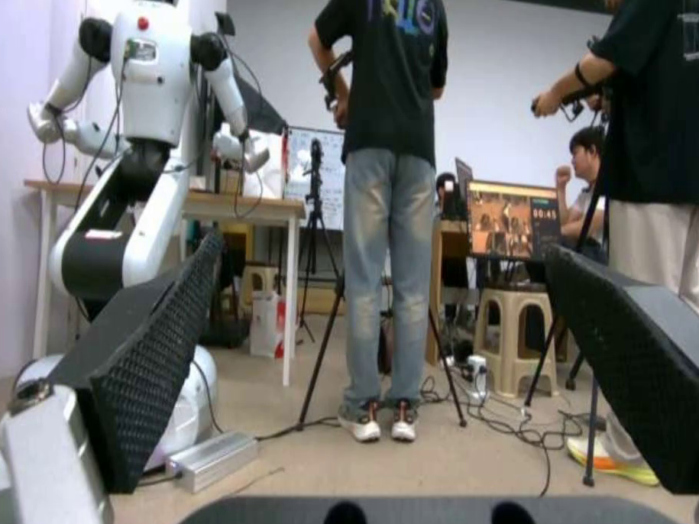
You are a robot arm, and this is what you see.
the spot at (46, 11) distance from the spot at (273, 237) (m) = 1.95
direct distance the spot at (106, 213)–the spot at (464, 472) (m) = 1.25
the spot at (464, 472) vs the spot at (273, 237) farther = spot at (273, 237)
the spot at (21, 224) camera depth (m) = 1.72
